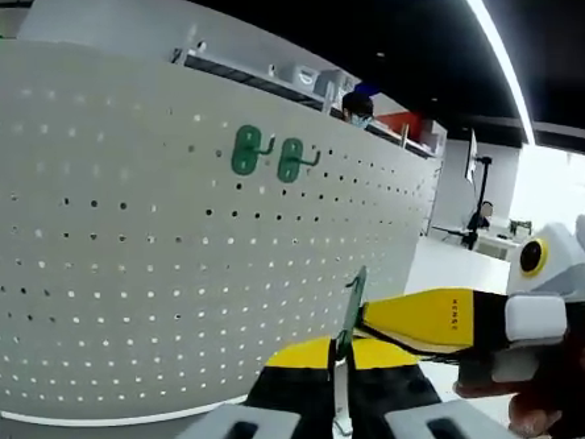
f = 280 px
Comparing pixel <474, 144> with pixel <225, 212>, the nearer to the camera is pixel <225, 212>.
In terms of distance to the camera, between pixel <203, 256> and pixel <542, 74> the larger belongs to pixel <542, 74>.
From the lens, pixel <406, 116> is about 4.07 m away.
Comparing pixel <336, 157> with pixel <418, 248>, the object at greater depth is pixel <418, 248>.
